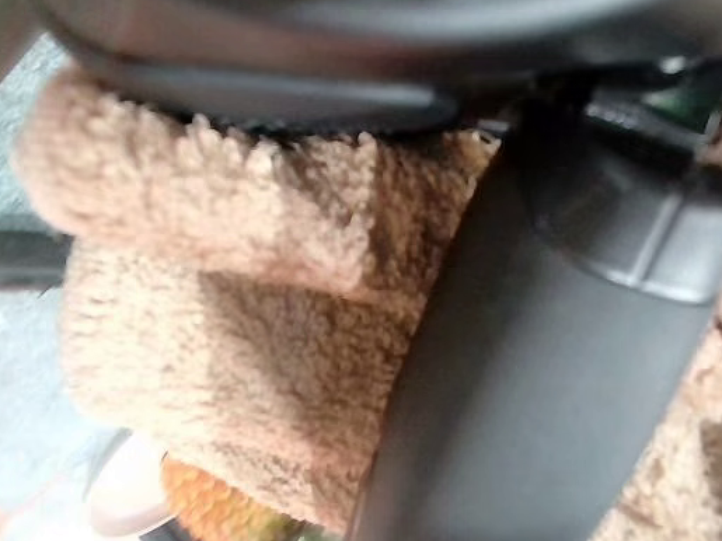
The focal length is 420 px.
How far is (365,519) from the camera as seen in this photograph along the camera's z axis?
8.1cm

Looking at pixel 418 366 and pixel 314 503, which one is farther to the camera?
pixel 314 503

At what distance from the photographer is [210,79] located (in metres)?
0.065

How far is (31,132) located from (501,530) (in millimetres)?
105

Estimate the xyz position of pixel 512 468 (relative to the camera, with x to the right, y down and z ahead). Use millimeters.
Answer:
(22, 29, 61)

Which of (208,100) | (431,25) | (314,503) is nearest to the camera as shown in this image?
(431,25)

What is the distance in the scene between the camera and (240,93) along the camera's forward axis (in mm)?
66

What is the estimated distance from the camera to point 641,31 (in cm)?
4.6

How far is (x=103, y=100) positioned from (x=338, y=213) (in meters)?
0.044

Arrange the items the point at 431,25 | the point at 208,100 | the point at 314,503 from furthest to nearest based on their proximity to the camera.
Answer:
the point at 314,503 > the point at 208,100 > the point at 431,25

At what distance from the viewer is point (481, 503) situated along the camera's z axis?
64 millimetres

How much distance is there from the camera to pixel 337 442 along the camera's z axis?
0.300 feet

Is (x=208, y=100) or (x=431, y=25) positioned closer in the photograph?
(x=431, y=25)

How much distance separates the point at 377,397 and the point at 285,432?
0.021 m

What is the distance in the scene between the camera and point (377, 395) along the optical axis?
0.291 feet

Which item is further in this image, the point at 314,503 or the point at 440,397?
the point at 314,503

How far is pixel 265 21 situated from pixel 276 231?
0.033 meters

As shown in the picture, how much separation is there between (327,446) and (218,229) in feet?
0.164

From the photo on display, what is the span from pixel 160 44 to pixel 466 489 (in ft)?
0.252

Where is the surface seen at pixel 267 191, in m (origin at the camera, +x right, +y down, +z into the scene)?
(-0.015, -0.013, 0.074)

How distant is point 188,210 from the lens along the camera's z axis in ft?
0.251

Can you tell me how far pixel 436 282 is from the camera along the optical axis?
0.226 feet

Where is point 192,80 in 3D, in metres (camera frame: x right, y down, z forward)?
(-0.025, -0.028, 0.068)
